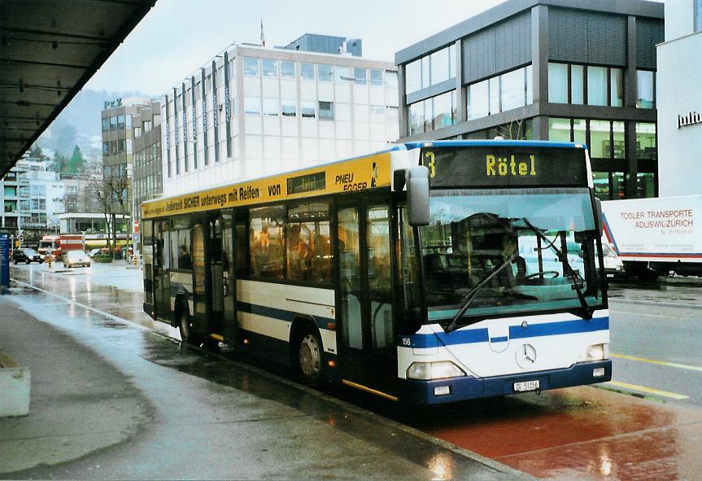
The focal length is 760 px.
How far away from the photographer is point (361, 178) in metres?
8.13

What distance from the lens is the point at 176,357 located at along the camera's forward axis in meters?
12.6

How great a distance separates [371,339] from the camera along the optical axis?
7962 mm

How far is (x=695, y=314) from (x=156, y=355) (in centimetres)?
1211

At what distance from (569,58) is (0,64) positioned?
121 ft

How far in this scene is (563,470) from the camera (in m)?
6.12

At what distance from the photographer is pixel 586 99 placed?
4400cm

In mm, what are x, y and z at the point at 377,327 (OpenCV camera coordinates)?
(276, 896, 7825)

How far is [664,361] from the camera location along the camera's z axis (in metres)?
11.0

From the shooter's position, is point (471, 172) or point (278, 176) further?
point (278, 176)

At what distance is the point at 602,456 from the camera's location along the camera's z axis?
6.45 meters

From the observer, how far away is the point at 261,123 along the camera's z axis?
64491 mm

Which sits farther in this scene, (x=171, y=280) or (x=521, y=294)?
(x=171, y=280)

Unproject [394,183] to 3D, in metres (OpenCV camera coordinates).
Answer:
(0.42, -0.55, 7.33)

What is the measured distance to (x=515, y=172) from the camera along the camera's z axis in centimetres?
771

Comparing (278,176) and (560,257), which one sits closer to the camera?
(560,257)

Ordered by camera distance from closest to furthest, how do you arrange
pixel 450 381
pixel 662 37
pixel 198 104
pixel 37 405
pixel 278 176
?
pixel 450 381 → pixel 37 405 → pixel 278 176 → pixel 662 37 → pixel 198 104

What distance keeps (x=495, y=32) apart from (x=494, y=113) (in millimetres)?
4763

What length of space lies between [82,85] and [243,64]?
2106 inches

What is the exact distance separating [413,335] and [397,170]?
5.19ft

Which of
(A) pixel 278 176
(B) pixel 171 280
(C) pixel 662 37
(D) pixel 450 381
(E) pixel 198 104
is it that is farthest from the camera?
(E) pixel 198 104

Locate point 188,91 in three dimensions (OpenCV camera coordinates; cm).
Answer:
(-1626, -1487, 7592)

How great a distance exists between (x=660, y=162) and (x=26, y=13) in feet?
116
